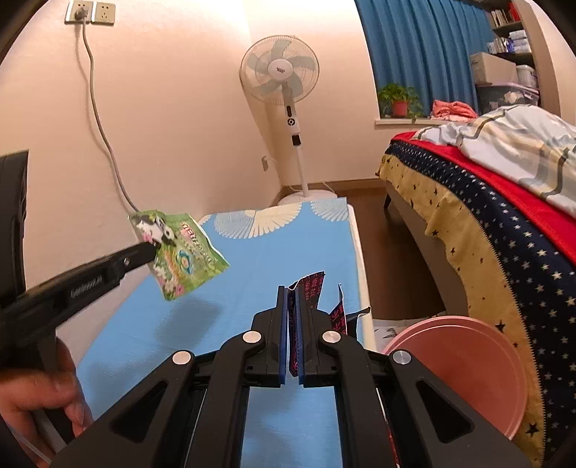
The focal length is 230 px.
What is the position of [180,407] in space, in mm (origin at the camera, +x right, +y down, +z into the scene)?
(-31, 49, 45)

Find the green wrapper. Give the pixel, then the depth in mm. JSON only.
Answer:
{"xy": [177, 252], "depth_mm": 213}

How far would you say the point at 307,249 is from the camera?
0.447 metres

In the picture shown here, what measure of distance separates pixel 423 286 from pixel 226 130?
1.018m

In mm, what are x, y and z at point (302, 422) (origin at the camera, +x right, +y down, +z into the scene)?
(14, 189, 169)

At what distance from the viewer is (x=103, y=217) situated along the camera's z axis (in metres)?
0.350

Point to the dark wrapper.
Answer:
(312,291)

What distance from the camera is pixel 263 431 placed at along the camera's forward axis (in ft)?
0.541

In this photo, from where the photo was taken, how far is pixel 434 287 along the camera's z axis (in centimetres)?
68.5

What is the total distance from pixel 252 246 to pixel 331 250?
0.607ft

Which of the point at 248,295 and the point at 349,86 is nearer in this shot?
the point at 248,295

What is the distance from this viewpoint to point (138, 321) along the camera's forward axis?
334 millimetres

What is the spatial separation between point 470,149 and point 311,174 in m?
1.256

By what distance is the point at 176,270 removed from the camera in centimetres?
20.1

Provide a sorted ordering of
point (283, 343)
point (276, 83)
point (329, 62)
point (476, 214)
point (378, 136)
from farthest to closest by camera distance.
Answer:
point (378, 136)
point (329, 62)
point (276, 83)
point (476, 214)
point (283, 343)

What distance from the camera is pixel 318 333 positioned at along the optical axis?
82 mm

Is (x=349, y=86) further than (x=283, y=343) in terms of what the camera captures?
Yes

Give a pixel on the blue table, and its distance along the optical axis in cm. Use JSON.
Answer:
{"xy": [231, 313], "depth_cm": 33.3}

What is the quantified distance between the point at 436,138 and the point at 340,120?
0.875 metres

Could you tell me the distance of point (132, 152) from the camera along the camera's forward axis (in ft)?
1.377
